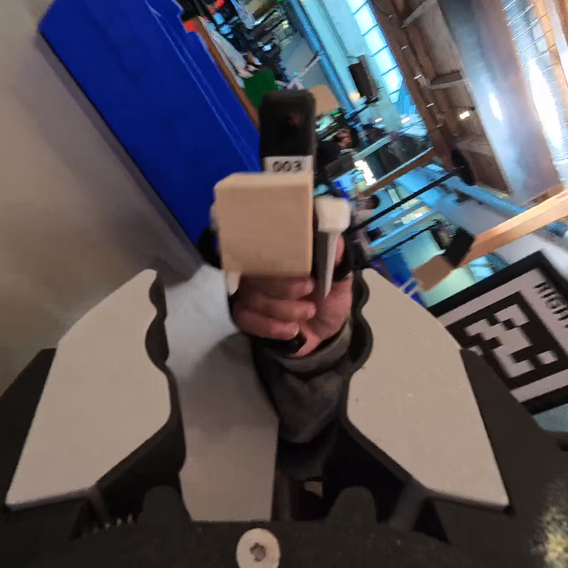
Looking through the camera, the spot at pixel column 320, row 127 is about 3.999 m away.
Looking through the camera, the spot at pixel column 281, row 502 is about 0.356 m away.
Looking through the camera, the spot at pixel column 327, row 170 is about 4.038 m away.
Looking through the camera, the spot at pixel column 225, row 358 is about 0.345 m away.
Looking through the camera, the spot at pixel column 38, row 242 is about 0.218 m away.
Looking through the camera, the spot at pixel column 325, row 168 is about 4.030 m away.
